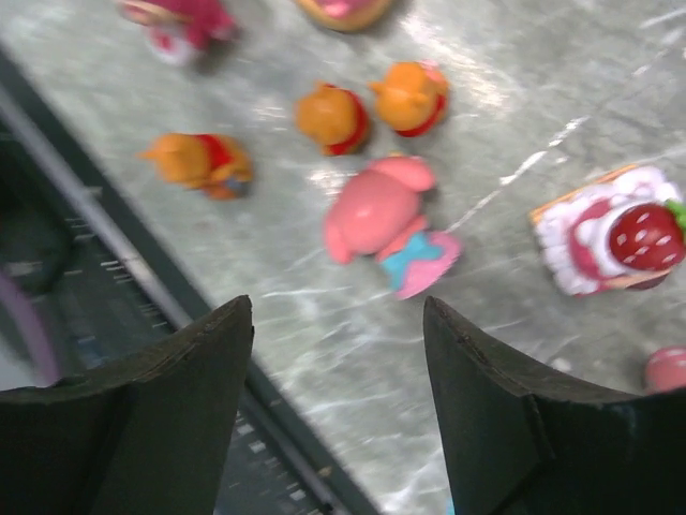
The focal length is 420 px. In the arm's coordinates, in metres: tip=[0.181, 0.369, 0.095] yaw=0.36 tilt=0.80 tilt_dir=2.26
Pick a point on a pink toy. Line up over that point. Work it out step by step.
Pink toy: at (666, 370)
Going straight down, the gripper lands at: (389, 273)
Gap right in the image ~ 0.116 m
Gap up in the image ~ -0.027 m
Image right, in the arm's axes = (cos(yaw), sin(yaw)) = (cos(0.36), sin(0.36)) = (0.936, 0.352)
Image up, in the arm's axes = (-sin(yaw), cos(yaw)) = (-0.352, 0.936)
Move = gap right * image right + gap up * image up = 0.116 * (0.936, 0.352) + (-0.027) * (-0.352, 0.936) = (0.118, 0.016) m
Target = tip + move = (0.181, 0.369) + (0.118, 0.016) = (0.299, 0.385) m
Distance to move = sqrt(0.118**2 + 0.016**2) = 0.119 m
Lined up to begin with (within 0.02 m)? 0.119 >= 0.02, so no
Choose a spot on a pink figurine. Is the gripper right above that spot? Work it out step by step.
Pink figurine: at (375, 217)
Going straight down, the gripper lands at: (389, 273)
Gap right in the image ~ 0.003 m
Gap up in the image ~ 0.030 m
Image right, in the arm's axes = (cos(yaw), sin(yaw)) = (cos(0.36), sin(0.36)) = (0.936, 0.352)
Image up, in the arm's axes = (-sin(yaw), cos(yaw)) = (-0.352, 0.936)
Move = gap right * image right + gap up * image up = 0.003 * (0.936, 0.352) + 0.030 * (-0.352, 0.936) = (-0.008, 0.029) m
Target = tip + move = (0.181, 0.369) + (-0.008, 0.029) = (0.173, 0.398) m
Distance to move = sqrt((-0.008)**2 + 0.029**2) = 0.030 m
Lined up (within 0.02 m)? 0.030 >= 0.02, so no
